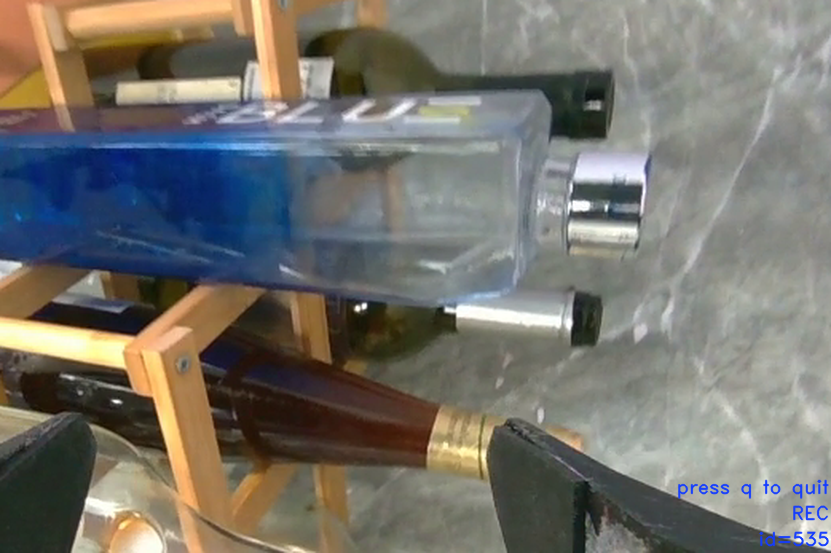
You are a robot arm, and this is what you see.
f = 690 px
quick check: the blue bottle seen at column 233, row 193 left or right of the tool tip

left

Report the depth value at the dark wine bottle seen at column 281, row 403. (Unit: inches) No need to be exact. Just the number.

12

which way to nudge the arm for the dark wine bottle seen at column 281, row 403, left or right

left

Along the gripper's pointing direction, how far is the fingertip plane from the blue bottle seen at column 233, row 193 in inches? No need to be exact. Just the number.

5

